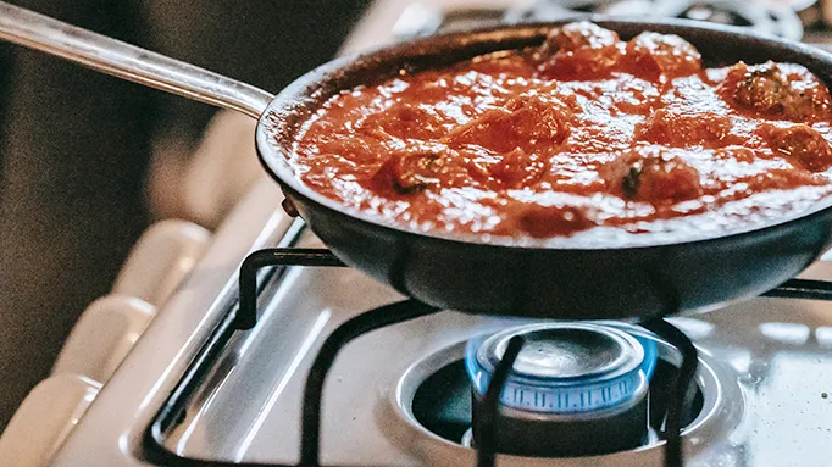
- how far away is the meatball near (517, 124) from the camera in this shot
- approx. 31.9 inches
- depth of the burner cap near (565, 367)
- approx. 30.1 inches
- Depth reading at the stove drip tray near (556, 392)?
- approx. 29.5 inches
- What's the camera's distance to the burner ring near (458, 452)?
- approx. 29.3 inches
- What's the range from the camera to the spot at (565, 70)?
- approx. 34.7 inches
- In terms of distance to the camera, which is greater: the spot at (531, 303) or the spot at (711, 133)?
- the spot at (711, 133)
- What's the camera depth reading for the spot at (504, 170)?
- approx. 30.7 inches
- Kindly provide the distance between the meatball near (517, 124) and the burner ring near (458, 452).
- approx. 5.5 inches
